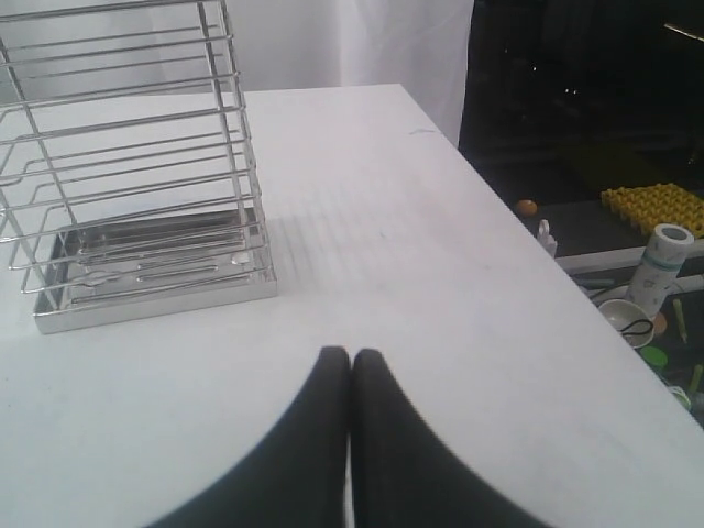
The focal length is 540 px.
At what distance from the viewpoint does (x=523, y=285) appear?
41.1cm

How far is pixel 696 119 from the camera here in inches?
96.39

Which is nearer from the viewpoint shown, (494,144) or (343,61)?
(343,61)

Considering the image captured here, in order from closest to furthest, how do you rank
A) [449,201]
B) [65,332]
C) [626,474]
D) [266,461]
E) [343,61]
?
1. [266,461]
2. [626,474]
3. [65,332]
4. [449,201]
5. [343,61]

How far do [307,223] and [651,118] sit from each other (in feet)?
7.859

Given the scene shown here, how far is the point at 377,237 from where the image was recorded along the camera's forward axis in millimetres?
465

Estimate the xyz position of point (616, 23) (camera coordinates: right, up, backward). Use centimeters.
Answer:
(108.5, 87.3, -223.5)

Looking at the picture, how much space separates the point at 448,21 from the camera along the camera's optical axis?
761 mm

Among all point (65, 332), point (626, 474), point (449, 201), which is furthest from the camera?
point (449, 201)

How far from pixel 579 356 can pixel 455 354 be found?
0.079 m

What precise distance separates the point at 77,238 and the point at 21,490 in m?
0.227

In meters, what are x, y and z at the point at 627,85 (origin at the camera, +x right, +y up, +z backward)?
(1.213, 0.667, -2.398)

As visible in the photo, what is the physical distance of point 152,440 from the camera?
293 mm

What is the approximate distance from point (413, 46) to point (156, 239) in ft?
1.605

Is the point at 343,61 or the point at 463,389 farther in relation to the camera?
the point at 343,61

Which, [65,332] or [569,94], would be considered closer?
[65,332]

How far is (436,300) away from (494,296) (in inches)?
1.71

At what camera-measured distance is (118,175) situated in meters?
0.552

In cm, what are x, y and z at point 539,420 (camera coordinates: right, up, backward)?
(10.8, -10.5, -31.2)

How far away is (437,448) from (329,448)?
14mm

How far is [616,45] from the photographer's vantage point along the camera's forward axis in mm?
2292

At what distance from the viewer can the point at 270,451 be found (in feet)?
0.240

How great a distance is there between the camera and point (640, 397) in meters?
0.326
